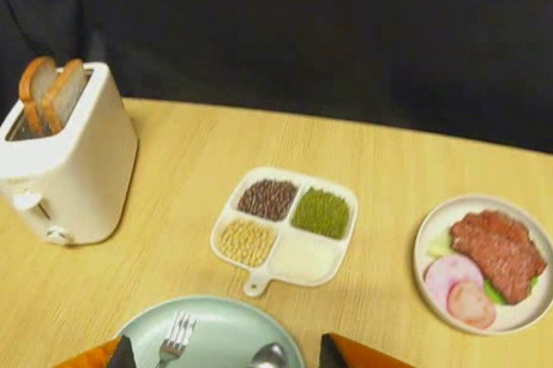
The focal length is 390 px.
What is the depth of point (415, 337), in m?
0.359
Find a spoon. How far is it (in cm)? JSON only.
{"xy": [269, 362], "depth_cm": 33.8}
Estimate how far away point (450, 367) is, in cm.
32.4
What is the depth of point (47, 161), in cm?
37.1
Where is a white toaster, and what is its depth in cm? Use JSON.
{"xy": [60, 174], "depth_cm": 38.0}
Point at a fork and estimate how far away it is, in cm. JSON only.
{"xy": [184, 324], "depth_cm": 39.5}
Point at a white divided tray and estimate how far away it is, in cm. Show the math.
Location: (300, 242)
Endpoints: (218, 215), (344, 257)
Size in pixels = √((344 − 218)² + (257 − 215)²) = 133 px
Real size ≈ 16.7 cm
Distance from the camera = focal length × real size / size in pixels = 390 × 16.7 / 133 = 49.0 cm
